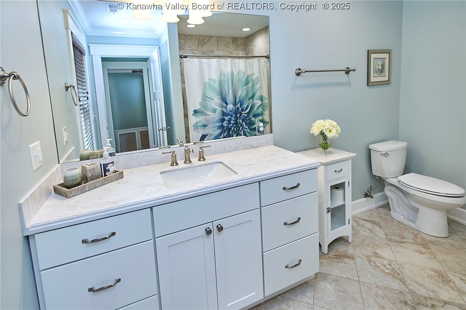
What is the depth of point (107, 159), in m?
1.31
